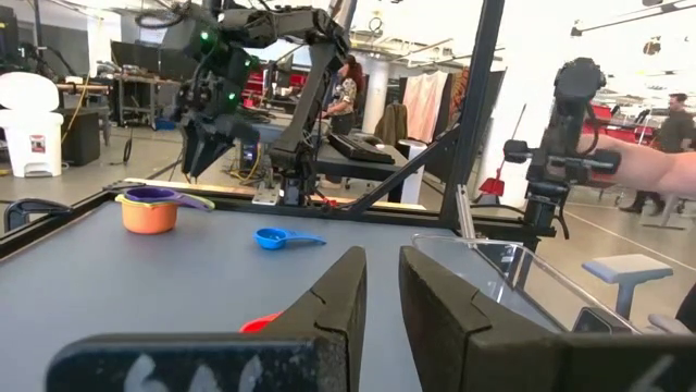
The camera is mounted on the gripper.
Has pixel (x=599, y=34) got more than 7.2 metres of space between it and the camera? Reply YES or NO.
NO.
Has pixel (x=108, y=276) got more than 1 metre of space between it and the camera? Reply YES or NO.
NO.
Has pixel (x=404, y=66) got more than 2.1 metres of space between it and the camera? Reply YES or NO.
YES.
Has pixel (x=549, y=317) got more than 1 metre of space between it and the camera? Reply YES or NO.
NO.
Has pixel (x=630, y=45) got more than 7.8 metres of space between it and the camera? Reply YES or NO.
NO.
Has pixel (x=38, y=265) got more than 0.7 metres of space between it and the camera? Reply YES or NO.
NO.
